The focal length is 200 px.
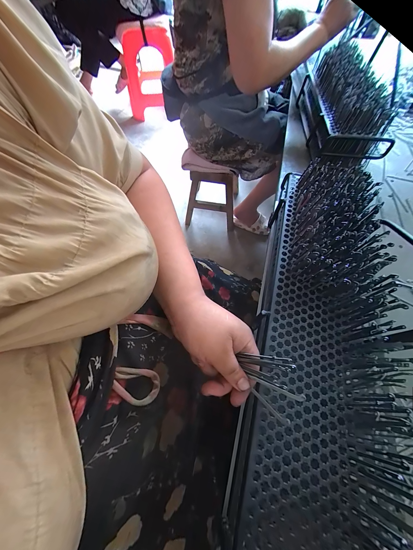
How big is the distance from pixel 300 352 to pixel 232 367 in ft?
0.307

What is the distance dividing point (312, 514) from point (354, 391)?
119 mm

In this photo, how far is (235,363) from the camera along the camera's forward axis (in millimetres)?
217

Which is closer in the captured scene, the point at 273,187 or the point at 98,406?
the point at 98,406

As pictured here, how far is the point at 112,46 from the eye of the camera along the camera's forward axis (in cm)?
123.0

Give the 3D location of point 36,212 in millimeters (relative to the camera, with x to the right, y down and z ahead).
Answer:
(-100, -36, 119)

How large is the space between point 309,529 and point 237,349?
156 millimetres

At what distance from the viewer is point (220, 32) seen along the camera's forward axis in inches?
19.26

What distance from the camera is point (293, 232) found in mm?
332

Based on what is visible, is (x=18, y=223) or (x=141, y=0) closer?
(x=18, y=223)

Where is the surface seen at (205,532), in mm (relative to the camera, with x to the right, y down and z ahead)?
(-2, 357, 281)

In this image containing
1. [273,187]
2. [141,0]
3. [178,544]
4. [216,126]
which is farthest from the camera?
[141,0]

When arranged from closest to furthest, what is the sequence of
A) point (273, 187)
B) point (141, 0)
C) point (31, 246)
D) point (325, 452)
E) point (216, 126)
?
point (31, 246), point (325, 452), point (216, 126), point (273, 187), point (141, 0)

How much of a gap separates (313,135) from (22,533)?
764mm

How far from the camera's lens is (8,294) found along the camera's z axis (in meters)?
0.095

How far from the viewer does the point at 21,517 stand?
11.1 cm

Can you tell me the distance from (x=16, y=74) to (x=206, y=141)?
2.187 feet

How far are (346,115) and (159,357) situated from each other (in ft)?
2.076

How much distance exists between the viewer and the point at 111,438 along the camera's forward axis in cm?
18.4

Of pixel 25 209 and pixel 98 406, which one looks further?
pixel 98 406

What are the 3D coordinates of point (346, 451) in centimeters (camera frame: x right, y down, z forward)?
(13.9, 17.6, 20.2)

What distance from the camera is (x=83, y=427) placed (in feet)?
0.554

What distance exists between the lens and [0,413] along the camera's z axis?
0.119 metres
